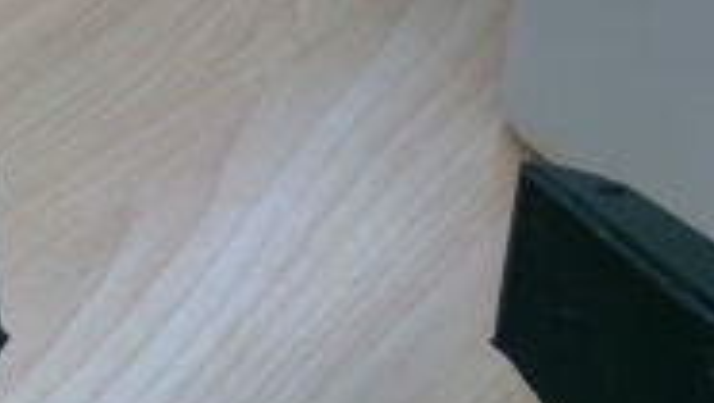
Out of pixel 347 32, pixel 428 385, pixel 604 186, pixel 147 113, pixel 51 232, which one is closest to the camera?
pixel 604 186

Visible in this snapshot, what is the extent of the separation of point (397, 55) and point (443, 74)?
0.054ft

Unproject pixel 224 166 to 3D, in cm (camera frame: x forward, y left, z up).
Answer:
(24.8, 4.0, 1.0)

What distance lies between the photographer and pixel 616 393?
0.300 ft

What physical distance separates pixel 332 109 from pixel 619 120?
0.085m

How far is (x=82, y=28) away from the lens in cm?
28.8

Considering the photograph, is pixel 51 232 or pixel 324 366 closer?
pixel 324 366

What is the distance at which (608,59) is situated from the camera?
8.14 inches

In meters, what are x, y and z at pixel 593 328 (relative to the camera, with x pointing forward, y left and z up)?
(0.095, -0.024, -0.013)

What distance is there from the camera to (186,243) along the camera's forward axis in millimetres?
231

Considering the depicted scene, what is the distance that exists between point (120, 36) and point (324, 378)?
14.8 centimetres

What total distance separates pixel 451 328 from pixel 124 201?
0.324 feet

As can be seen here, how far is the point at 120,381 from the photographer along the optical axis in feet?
0.669

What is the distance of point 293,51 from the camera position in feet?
0.919

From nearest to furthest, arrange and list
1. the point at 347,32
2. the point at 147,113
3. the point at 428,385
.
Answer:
1. the point at 428,385
2. the point at 147,113
3. the point at 347,32

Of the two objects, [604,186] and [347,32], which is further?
[347,32]

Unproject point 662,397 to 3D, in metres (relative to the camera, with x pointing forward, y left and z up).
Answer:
(0.085, -0.028, -0.018)

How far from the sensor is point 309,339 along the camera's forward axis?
8.42 inches

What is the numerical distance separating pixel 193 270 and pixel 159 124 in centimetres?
5.8

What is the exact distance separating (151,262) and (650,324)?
0.163 m

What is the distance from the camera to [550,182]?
0.105 meters

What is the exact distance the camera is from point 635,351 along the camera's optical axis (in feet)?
0.292

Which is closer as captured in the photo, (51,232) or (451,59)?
(51,232)
